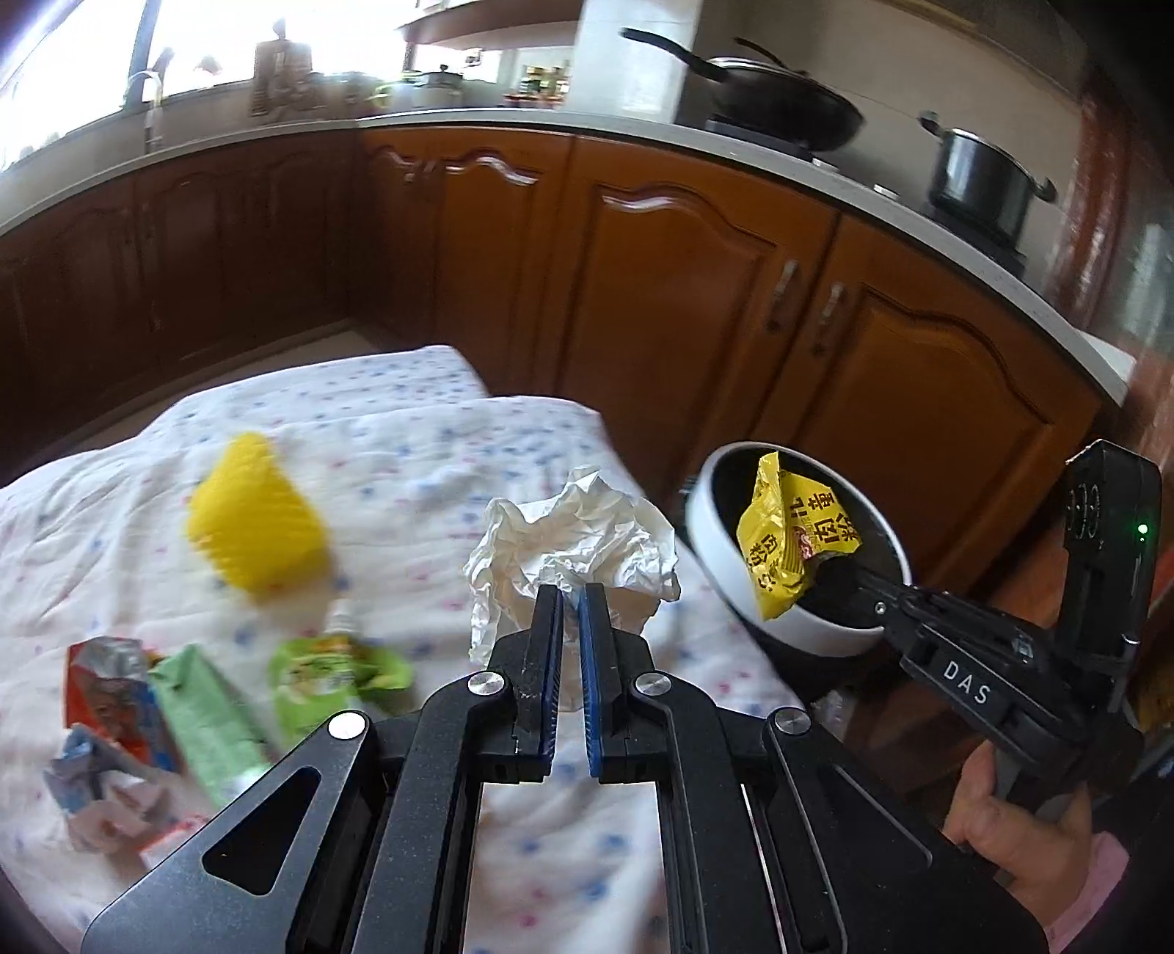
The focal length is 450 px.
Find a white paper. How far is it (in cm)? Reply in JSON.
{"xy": [588, 534], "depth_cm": 14.0}
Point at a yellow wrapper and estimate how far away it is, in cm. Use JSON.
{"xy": [792, 521], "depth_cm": 18.3}
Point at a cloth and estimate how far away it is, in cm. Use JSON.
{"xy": [397, 445], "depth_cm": 33.1}
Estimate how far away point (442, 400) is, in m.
0.488
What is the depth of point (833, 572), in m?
0.181
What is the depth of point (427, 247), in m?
0.993
